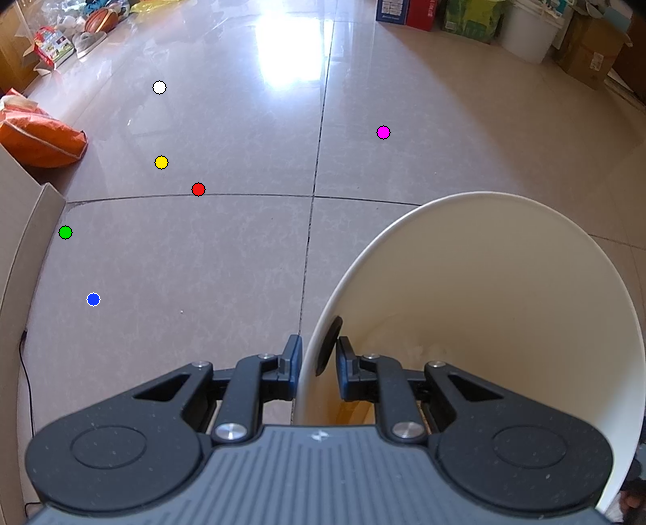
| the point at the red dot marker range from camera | 47.2 cm |
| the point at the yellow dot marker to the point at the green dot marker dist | 27.9 cm |
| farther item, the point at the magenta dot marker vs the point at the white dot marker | the point at the white dot marker |
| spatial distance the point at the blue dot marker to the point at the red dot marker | 27.4 cm |
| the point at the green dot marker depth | 48.6 cm |
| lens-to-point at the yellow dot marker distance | 50.6 cm |
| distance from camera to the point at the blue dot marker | 42.4 cm |
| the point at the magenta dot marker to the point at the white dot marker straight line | 59.7 cm |
